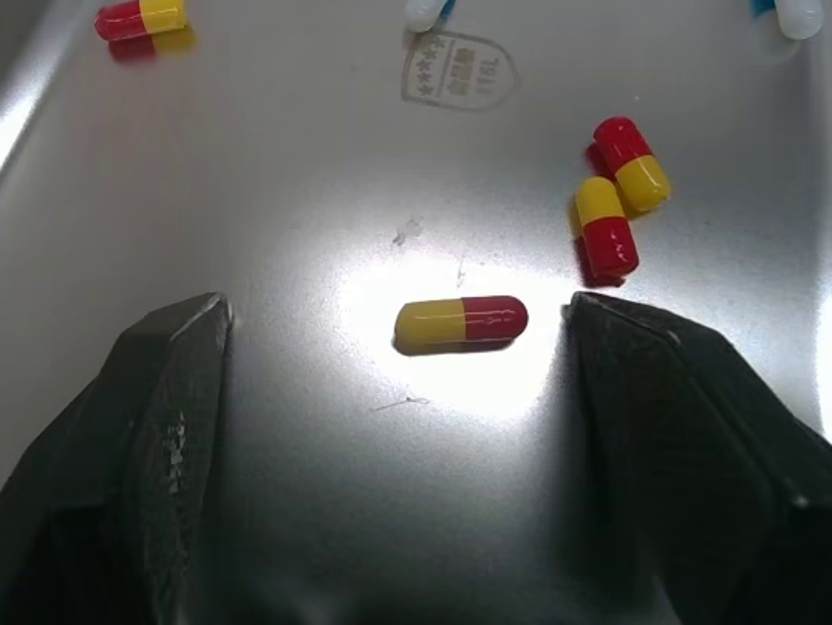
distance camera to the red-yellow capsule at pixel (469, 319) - 10.0 cm
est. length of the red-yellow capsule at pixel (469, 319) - 2.2 cm
